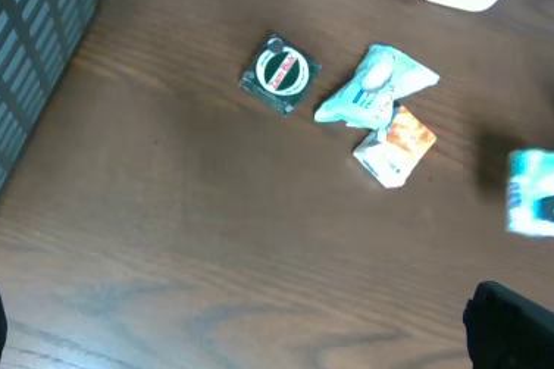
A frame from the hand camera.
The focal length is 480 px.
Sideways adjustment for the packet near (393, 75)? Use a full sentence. In the left-right direction, the packet near (393, 75) is displaced from the claw by 16.8 cm to the right.
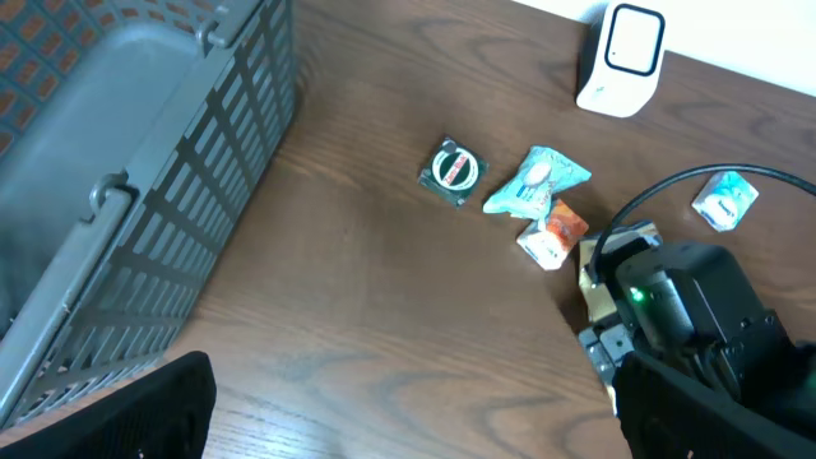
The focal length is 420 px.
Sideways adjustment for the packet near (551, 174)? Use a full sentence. In the left-right direction, the packet near (551, 174) is displaced from the claw by 16.8 cm to the right.
